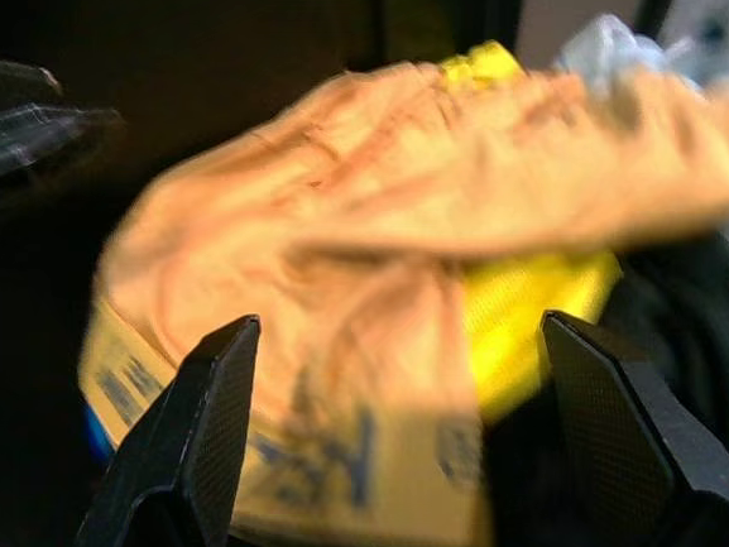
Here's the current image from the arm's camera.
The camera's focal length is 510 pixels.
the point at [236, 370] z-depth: 9.4 centimetres
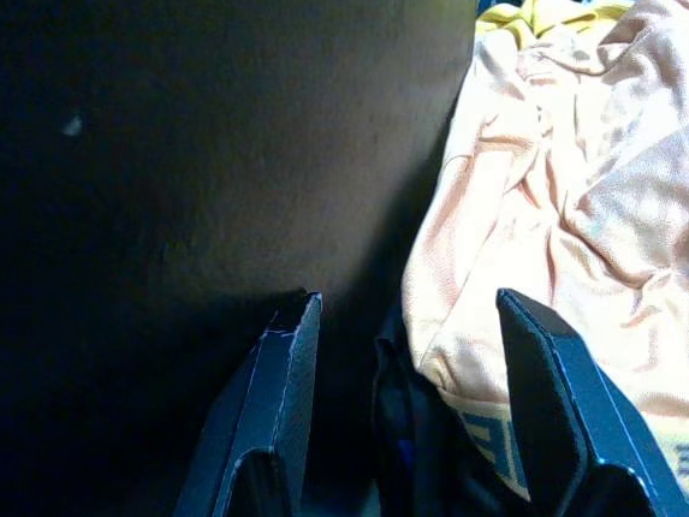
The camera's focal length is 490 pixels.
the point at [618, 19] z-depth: 28.7 centimetres
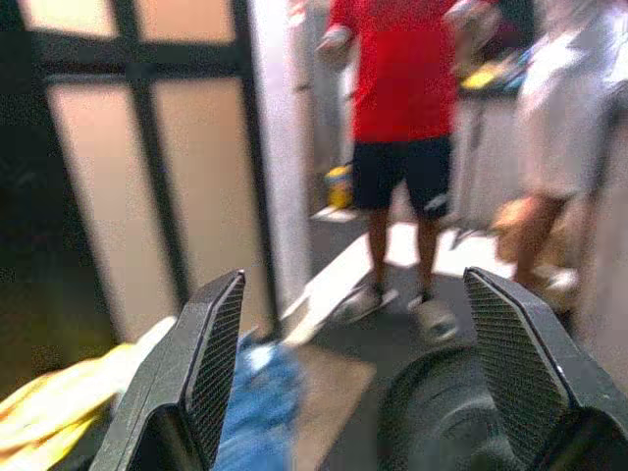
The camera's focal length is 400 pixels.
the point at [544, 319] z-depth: 8.2 centimetres
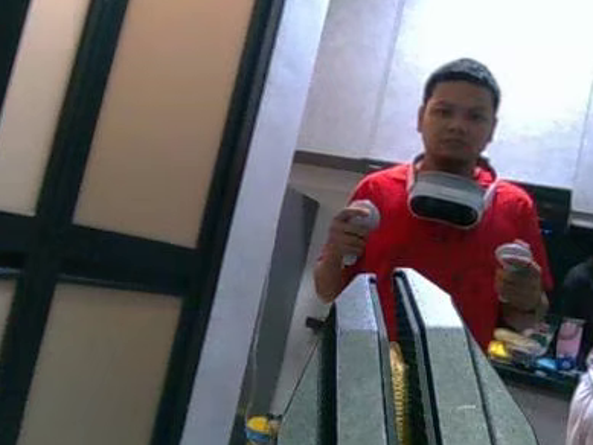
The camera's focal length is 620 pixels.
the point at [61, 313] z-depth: 86.8 centimetres
